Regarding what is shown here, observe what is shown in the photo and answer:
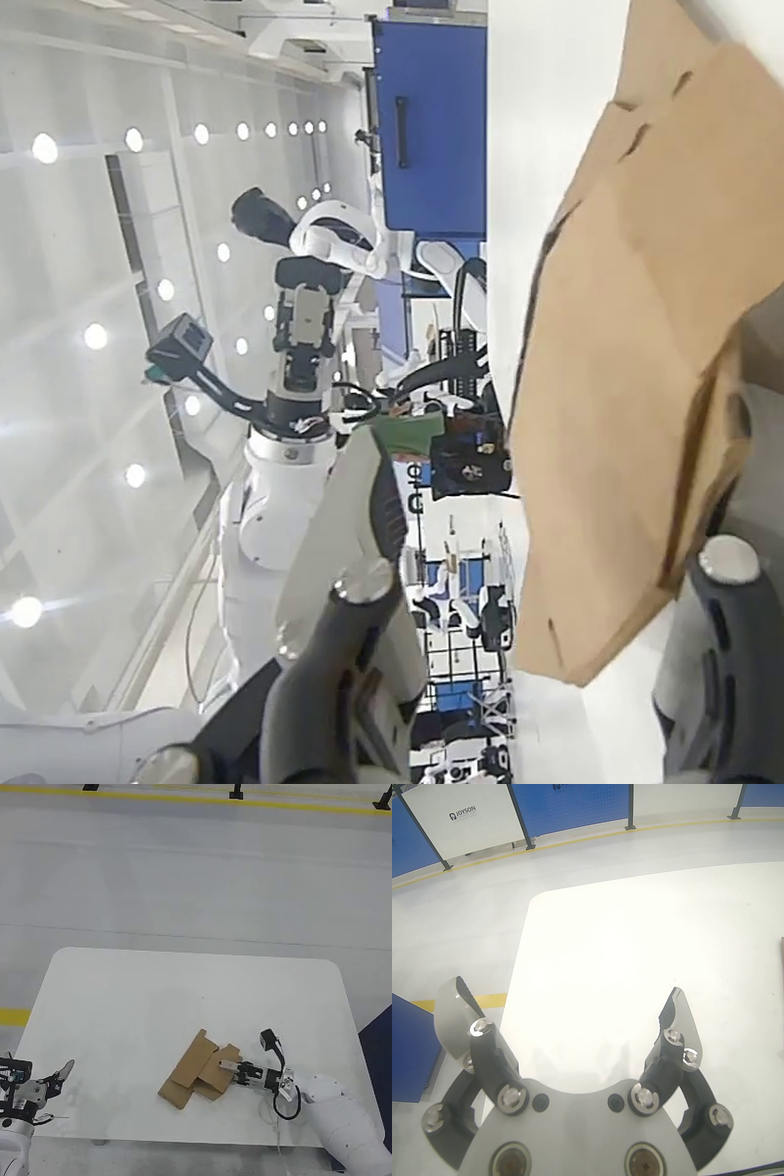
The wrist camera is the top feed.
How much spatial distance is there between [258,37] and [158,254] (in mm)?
2469

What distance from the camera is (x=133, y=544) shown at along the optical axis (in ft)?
19.886

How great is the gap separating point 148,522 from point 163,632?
1.050 m

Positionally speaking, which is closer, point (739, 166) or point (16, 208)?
point (739, 166)

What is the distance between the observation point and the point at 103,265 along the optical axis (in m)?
6.005

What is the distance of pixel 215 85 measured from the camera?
692.7cm

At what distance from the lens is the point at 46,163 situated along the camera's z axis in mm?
5499

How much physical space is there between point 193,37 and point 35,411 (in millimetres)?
4085

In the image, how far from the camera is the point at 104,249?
19.717 feet

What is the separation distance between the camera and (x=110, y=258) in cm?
605.0

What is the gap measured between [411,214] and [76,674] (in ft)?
17.993

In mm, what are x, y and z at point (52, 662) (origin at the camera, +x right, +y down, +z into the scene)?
(-2655, 2165, 5147)

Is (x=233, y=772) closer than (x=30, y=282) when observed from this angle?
Yes

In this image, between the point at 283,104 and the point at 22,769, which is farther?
the point at 283,104

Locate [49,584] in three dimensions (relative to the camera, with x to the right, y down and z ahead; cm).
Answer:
(-269.5, 155.8, 526.4)

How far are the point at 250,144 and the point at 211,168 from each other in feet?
1.746

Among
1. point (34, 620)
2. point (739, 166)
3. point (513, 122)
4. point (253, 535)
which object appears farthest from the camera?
point (34, 620)

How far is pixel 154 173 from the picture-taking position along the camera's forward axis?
21.393 feet

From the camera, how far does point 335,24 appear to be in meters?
6.267

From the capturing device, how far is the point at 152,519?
6290mm

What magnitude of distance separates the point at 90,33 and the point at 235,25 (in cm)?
148.1

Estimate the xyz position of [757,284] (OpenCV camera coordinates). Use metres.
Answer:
(0.041, -0.012, 0.061)

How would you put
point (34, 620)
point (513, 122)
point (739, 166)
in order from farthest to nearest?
point (34, 620) → point (513, 122) → point (739, 166)
